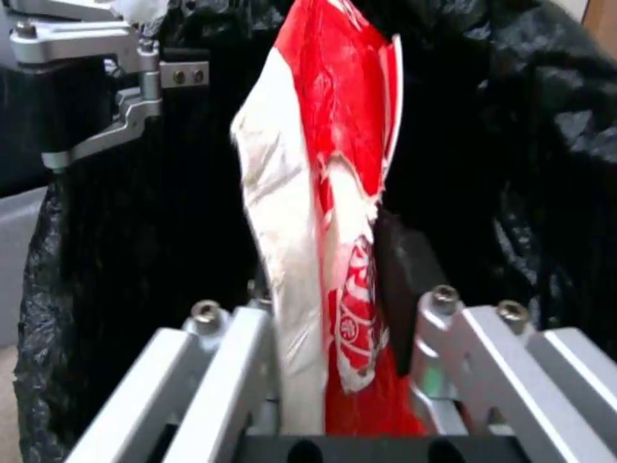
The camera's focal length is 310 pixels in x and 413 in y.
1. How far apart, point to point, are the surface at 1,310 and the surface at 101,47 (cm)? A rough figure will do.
55
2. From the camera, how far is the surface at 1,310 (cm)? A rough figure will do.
49
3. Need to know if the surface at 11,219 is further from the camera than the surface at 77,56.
yes
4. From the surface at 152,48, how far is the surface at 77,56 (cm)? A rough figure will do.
4
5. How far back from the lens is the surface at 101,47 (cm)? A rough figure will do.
14
